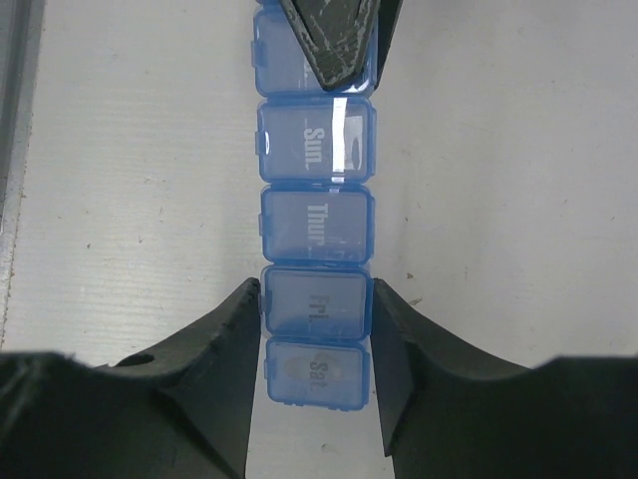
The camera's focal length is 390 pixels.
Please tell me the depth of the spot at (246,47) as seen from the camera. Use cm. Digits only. 24
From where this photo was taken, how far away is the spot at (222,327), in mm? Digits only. 95
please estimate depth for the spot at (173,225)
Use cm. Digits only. 23
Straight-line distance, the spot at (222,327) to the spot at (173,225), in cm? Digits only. 15
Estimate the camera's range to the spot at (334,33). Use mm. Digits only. 113
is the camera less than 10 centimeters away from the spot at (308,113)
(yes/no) No
